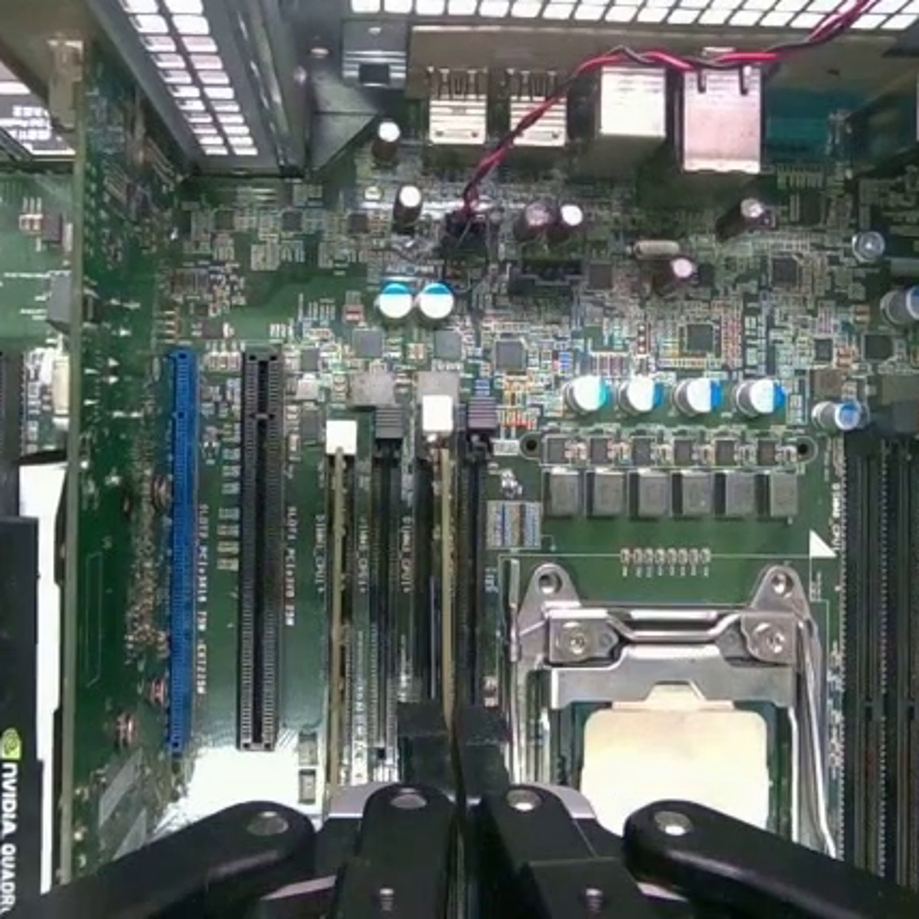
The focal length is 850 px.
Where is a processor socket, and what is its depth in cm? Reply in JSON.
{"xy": [677, 713], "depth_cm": 19.5}
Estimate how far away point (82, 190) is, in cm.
13.1
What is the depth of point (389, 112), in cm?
19.9
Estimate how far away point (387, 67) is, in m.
0.18
